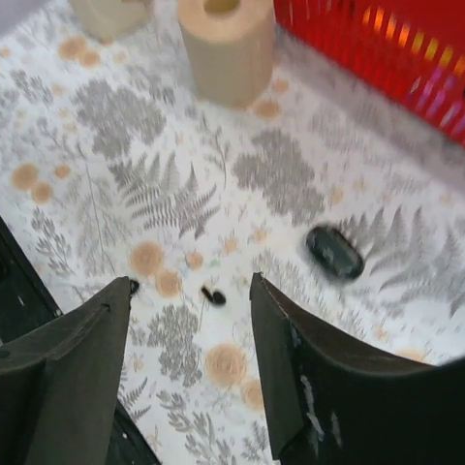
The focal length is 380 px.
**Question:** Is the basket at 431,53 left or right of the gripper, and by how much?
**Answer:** 22.1 centimeters to the right

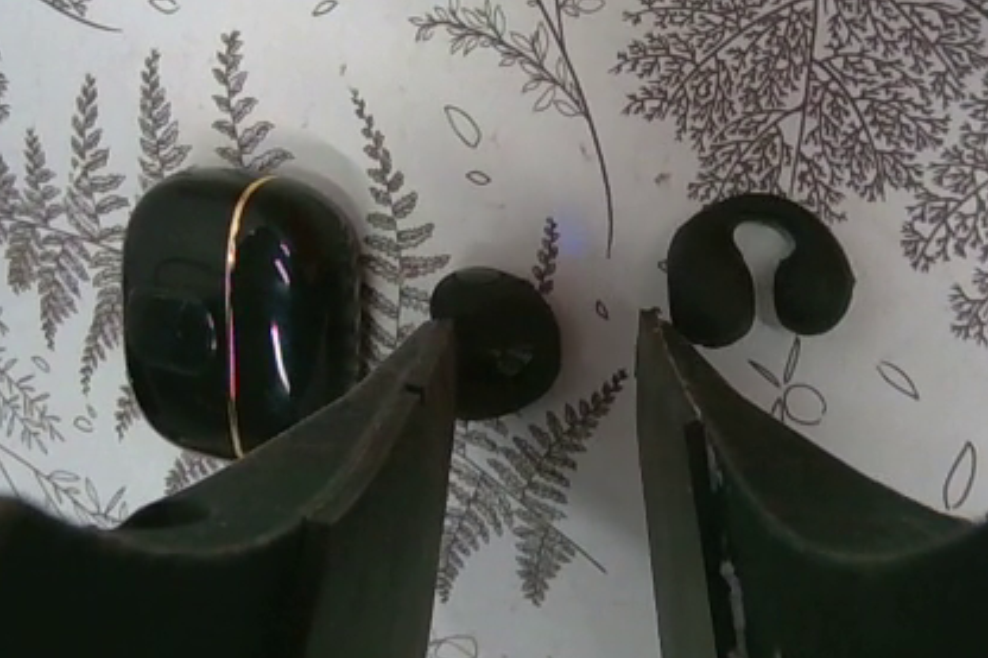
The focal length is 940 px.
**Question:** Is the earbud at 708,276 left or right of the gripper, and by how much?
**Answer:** 2.5 centimeters to the right

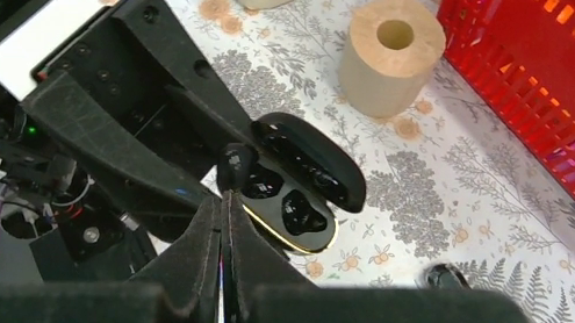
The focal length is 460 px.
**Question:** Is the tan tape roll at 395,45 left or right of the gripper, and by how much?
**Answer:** 19.5 centimeters to the right

